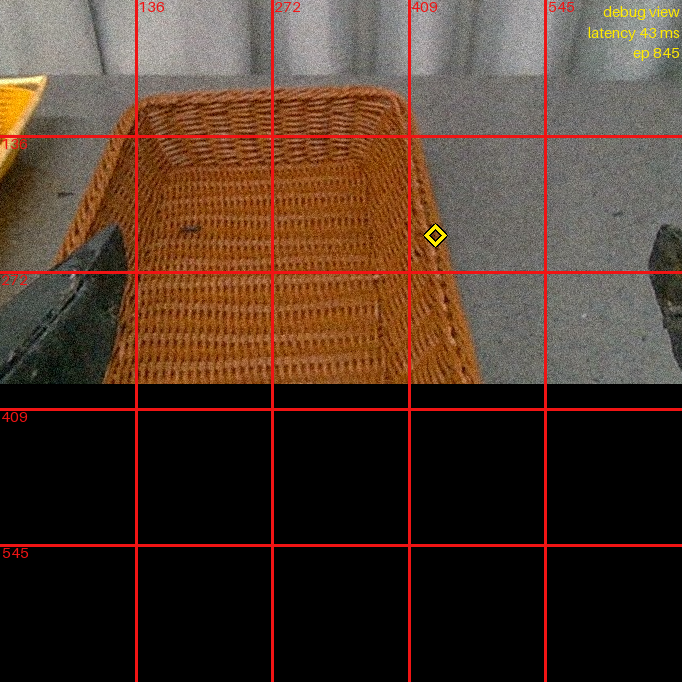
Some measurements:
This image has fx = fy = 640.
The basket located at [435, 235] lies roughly 31 cm from the fingertips.
